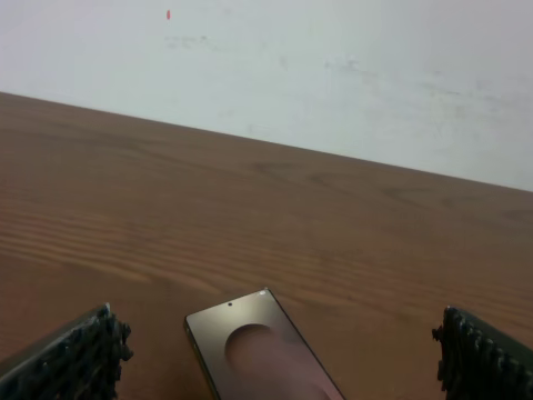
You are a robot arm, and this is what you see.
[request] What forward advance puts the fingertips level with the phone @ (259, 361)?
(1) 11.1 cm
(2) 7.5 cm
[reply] 1
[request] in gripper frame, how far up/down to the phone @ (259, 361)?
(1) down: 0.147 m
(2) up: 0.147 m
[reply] 1
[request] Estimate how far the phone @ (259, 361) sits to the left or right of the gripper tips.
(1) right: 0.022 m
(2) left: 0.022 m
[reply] 2
